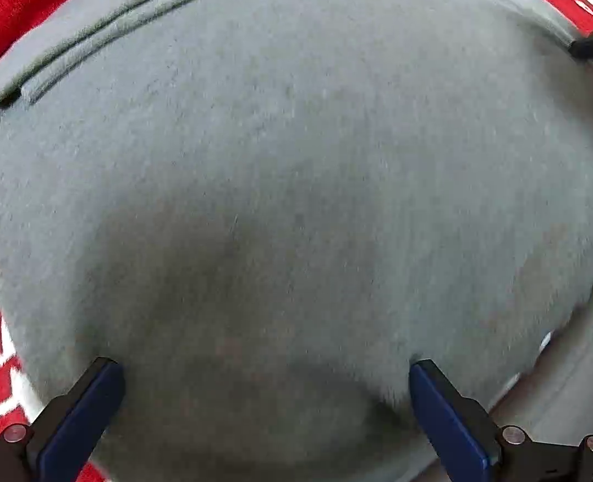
**Question:** Work out how far pixel (123, 115) is from the camera's viewpoint.
**Answer:** Around 12.8 cm

**Question:** depth of pixel (270, 225)
**Answer:** Around 12.3 cm

**Question:** If I'm looking through this camera, how far away is pixel (504, 414)?
**Answer:** Around 10.6 cm

**Question:** Can you tell how far pixel (339, 459) is from the camera?
**Answer:** Around 10.2 cm

